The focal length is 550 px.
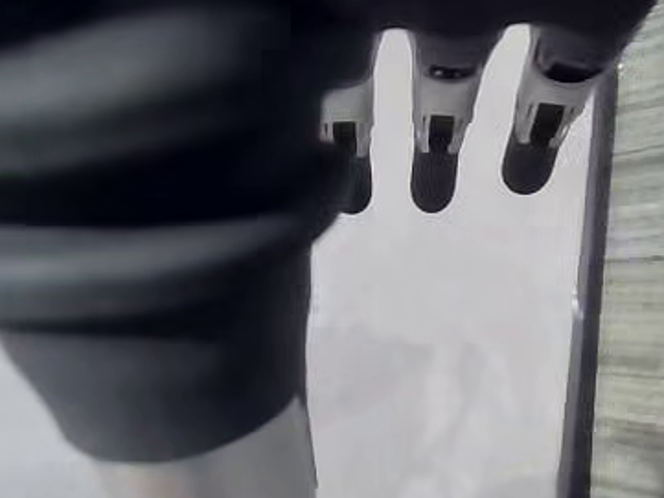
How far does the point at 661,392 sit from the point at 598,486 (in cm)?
12.5

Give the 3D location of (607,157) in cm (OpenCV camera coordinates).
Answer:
(32.8, -10.9, 67.0)

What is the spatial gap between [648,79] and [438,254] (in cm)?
41.9

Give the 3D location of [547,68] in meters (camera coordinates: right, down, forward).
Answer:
(0.043, -0.036, 0.117)

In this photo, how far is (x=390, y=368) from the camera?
37.6cm

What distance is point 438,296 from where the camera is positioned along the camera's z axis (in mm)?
423

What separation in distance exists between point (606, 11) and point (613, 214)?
0.642 m

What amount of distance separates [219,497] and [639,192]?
68.4 centimetres

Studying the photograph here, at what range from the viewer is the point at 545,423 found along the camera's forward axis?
0.550 meters

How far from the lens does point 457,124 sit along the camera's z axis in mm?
155

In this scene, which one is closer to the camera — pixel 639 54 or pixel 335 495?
pixel 335 495

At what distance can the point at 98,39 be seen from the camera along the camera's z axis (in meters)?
0.042

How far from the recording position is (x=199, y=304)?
0.051 meters

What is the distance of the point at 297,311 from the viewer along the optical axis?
62mm

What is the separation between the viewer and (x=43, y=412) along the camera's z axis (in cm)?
21.9

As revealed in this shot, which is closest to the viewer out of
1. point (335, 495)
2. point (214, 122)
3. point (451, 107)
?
point (214, 122)

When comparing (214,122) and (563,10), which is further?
(563,10)

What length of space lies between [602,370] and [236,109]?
658 millimetres

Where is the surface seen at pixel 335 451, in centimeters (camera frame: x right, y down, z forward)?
(0.2, 12.5, 33.0)

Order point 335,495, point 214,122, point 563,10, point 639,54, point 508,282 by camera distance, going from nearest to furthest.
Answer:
1. point 214,122
2. point 563,10
3. point 335,495
4. point 508,282
5. point 639,54

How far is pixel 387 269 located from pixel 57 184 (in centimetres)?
34.4

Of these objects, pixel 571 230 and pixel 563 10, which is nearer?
pixel 563 10

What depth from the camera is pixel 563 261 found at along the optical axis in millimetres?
613
